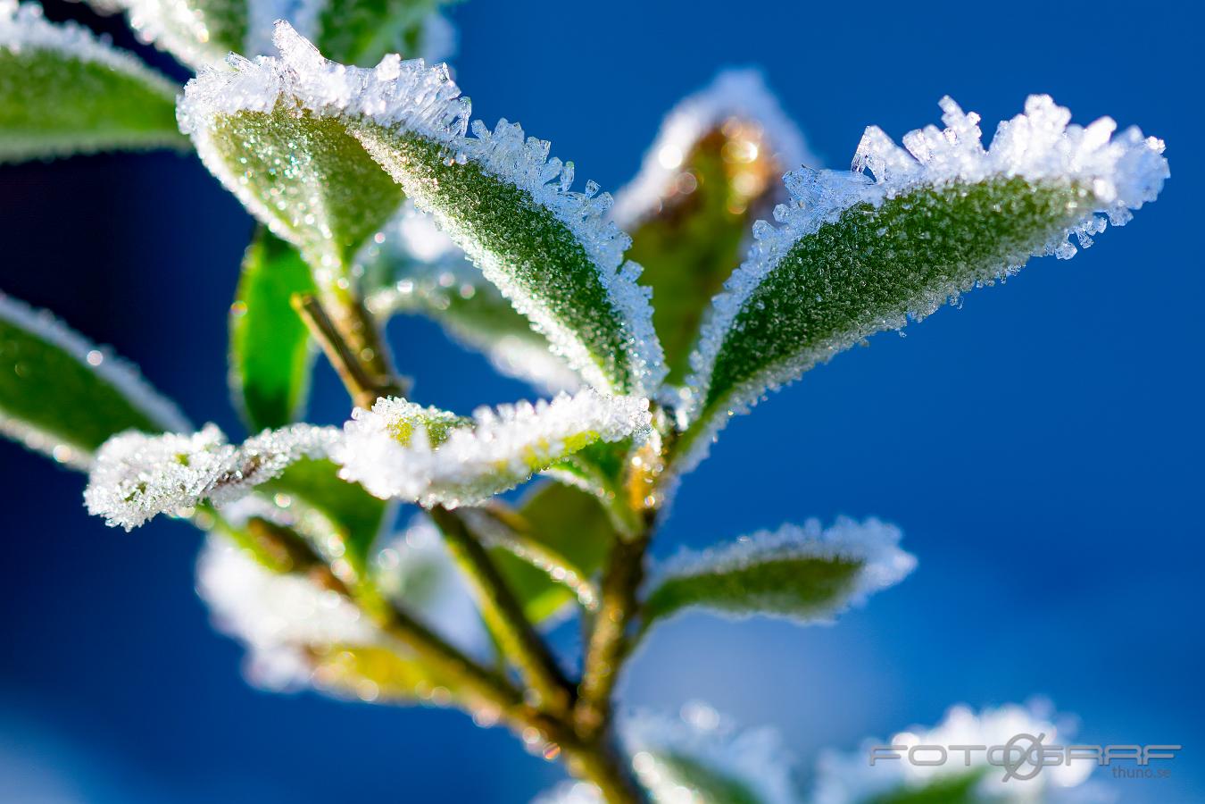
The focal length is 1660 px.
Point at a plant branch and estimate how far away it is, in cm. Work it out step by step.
Location: (506, 615)
Edges: (439, 506), (567, 714)
Apparent size = sqrt((567 - 439)**2 + (714 - 506)**2) = 244 px
True size ~ 1.3 cm
Distance = focal length * true size / apparent size = 1660 * 1.3 / 244 = 8.8 cm
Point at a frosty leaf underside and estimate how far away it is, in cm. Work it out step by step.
Location: (878, 279)
Edges: (680, 445), (1067, 181)
Apparent size = sqrt((1067 - 680)**2 + (445 - 181)**2) = 468 px
True size ~ 2.1 cm
Distance = focal length * true size / apparent size = 1660 * 2.1 / 468 = 7.4 cm
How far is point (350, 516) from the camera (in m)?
0.094
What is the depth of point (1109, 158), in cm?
6.6
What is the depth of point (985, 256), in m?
0.071
